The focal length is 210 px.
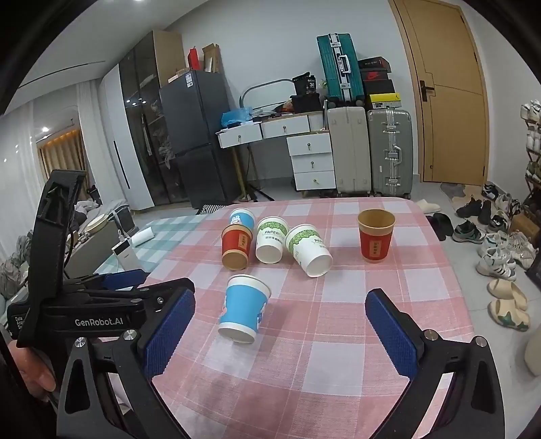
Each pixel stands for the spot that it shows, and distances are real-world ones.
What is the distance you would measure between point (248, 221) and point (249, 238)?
70 millimetres

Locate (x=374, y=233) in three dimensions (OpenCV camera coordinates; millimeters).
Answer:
(167, 2, 332)

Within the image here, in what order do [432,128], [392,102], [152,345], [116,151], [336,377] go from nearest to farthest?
1. [152,345]
2. [336,377]
3. [392,102]
4. [432,128]
5. [116,151]

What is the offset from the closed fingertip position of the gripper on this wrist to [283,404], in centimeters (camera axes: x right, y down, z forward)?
(0.6, 17.1, 5.7)

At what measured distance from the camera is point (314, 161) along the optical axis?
1714 mm

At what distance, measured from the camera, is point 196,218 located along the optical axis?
1.009 m

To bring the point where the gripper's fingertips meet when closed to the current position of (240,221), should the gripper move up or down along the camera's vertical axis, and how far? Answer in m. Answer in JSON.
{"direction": "up", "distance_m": 0.064}

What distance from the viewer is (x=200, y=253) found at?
0.530 metres

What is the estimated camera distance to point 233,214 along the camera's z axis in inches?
21.22

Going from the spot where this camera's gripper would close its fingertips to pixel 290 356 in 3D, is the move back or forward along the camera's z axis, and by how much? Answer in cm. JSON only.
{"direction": "forward", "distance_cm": 11.9}

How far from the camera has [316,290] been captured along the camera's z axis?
0.347 metres

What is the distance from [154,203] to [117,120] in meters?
1.503

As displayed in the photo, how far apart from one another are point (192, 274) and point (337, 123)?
1.565 m

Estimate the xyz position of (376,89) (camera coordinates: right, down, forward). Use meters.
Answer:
(0.844, -1.232, 1.327)

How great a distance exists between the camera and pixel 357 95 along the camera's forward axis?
1.343 metres

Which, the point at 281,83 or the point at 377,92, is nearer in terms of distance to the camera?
the point at 377,92

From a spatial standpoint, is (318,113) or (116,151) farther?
(116,151)

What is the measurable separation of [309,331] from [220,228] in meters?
0.451

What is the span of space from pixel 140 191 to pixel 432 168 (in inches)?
158.71

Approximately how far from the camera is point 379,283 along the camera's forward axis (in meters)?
0.325

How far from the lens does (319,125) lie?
157.6 cm

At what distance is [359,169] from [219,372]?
1745mm

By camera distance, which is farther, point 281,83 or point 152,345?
point 281,83

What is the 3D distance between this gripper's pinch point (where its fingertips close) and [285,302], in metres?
0.224

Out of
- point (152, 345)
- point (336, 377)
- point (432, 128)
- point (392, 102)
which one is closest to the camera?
point (152, 345)

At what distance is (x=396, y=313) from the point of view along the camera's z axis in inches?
3.17

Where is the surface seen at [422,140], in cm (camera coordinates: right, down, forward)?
(162.9, -103.6, 176.3)
